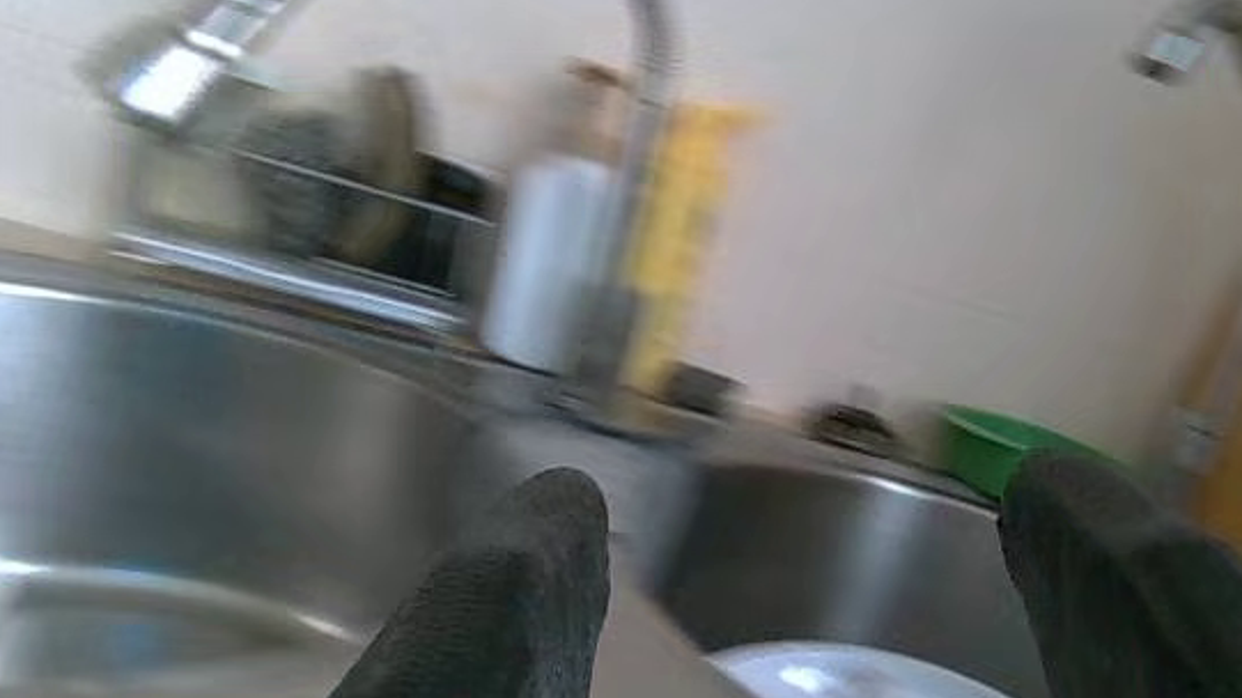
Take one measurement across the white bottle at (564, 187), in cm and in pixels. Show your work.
True span ≈ 19.4 cm
Edges: (526, 367), (591, 66)
Span in pixels = √((591 − 526)² + (367 − 66)²) = 308 px
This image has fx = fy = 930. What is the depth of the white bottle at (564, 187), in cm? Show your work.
Distance from the camera = focal length × true span / span in pixels = 930 × 19.4 / 308 = 58.6 cm
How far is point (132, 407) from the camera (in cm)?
52.7
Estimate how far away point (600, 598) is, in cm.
9.6
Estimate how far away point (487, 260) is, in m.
0.601
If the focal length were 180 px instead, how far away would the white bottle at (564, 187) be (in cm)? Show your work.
Distance from the camera = focal length × true span / span in pixels = 180 × 19.4 / 308 = 11.3 cm
